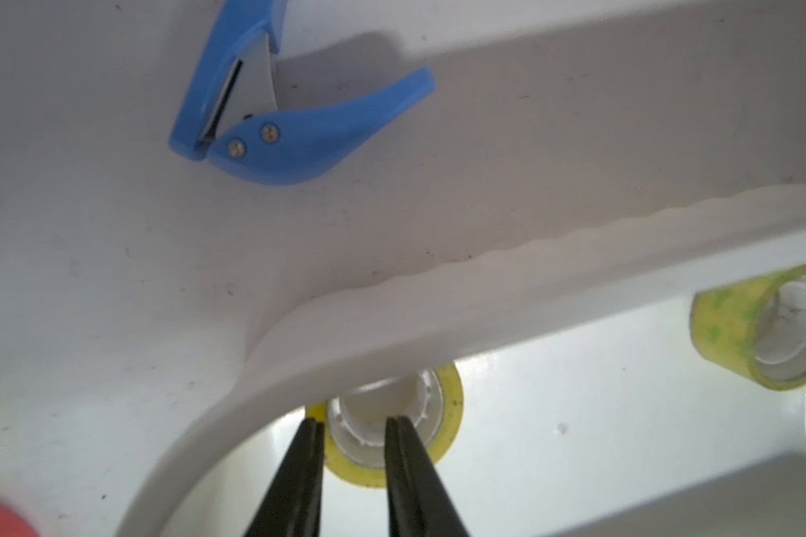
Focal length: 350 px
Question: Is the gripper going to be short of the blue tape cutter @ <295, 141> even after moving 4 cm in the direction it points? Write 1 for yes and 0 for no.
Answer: 0

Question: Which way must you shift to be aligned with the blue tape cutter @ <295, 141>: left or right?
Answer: left

